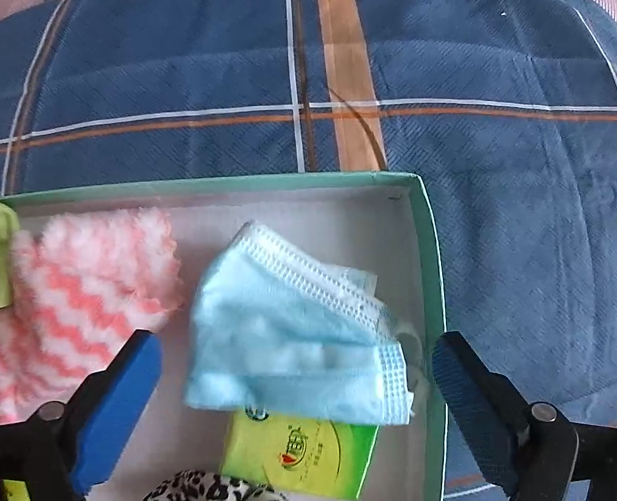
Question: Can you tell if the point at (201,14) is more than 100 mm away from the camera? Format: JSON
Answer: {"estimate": true}

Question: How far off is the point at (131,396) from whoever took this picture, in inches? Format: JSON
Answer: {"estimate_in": 3.4}

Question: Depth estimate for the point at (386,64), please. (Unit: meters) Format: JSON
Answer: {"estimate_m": 0.198}

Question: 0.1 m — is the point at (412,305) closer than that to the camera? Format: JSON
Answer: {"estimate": false}

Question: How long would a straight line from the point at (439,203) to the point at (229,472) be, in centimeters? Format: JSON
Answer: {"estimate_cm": 16.2}

